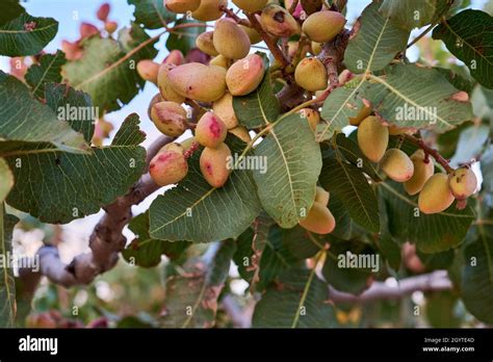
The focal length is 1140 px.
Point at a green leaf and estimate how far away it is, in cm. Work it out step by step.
Pixel: (77, 177)
Edge pixels: (7, 202), (145, 153)
Apparent size = √((145 − 7)² + (202 − 153)²) = 146 px
Real size ≈ 6.3 cm
Distance from the camera = focal length × real size ÷ apparent size = 1140 × 6.3 ÷ 146 = 49.2 cm
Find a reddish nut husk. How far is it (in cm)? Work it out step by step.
Pixel: (215, 164)
Edge pixels: (214, 186), (221, 144)
Apparent size = √((221 − 214)² + (186 − 144)²) = 43 px
Real size ≈ 1.8 cm
Distance from the camera = focal length × real size ÷ apparent size = 1140 × 1.8 ÷ 43 = 47.7 cm
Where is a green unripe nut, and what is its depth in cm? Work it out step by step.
Pixel: (199, 81)
Edge pixels: (167, 77), (225, 85)
Apparent size = √((225 − 167)² + (85 − 77)²) = 59 px
Real size ≈ 2.5 cm
Distance from the camera = focal length × real size ÷ apparent size = 1140 × 2.5 ÷ 59 = 48.3 cm
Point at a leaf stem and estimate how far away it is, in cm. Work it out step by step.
Pixel: (307, 288)
Edge pixels: (292, 327), (321, 251)
Apparent size = √((321 − 292)² + (327 − 251)²) = 81 px
Real size ≈ 4.7 cm
Distance from the camera = focal length × real size ÷ apparent size = 1140 × 4.7 ÷ 81 = 66.1 cm
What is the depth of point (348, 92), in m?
0.474
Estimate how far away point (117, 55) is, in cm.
64.9
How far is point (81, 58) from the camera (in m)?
0.653
